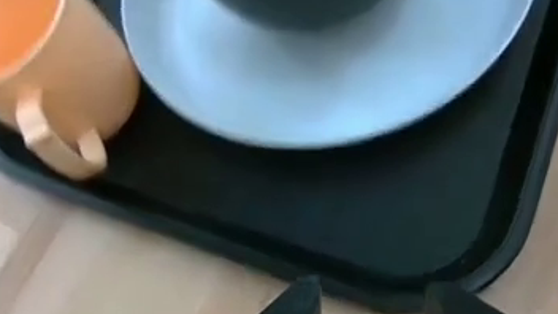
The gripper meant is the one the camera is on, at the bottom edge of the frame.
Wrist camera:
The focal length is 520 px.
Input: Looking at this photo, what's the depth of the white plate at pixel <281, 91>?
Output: 31.2 centimeters
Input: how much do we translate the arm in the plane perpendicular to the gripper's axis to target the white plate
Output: 3.8 centimeters to the left, 1.7 centimeters up
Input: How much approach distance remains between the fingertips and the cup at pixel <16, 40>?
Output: 20.9 centimeters
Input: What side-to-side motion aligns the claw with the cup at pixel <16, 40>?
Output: 18.8 centimeters to the left
